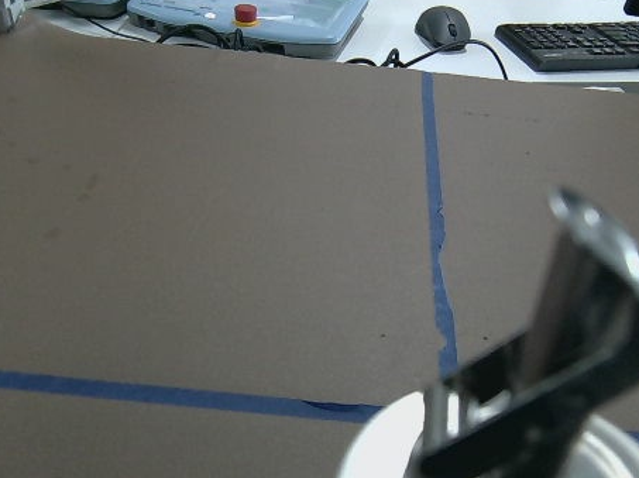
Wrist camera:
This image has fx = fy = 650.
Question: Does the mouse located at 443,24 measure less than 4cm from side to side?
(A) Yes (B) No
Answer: (B) No

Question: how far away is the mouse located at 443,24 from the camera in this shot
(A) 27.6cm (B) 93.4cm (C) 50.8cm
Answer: (B) 93.4cm

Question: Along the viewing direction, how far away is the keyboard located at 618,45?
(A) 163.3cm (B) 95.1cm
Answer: (B) 95.1cm

